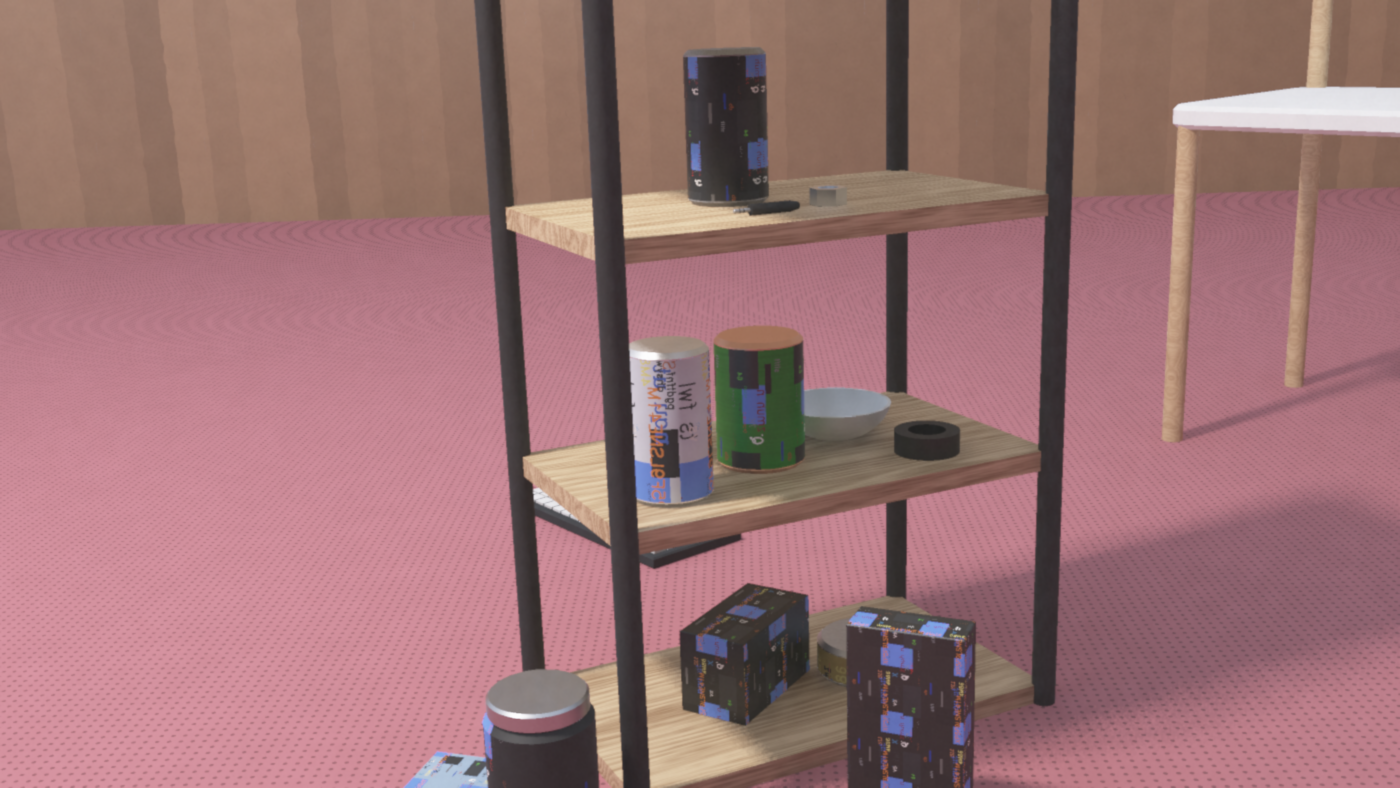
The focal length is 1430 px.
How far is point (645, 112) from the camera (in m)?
4.424
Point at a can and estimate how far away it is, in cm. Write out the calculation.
Location: (672, 420)
Edge pixels: (668, 336), (676, 506)
Span in the image = √((676 - 668)² + (506 - 336)²) = 170 px
Real span ≈ 13.1 cm
Distance = focal length × real span / span in the image = 1430 × 13.1 / 170 = 110.2 cm
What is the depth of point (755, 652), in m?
1.207
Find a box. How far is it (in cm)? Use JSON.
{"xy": [744, 653], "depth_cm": 119.0}
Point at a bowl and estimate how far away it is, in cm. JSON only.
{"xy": [843, 406], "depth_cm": 130.7}
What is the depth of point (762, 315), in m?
2.903
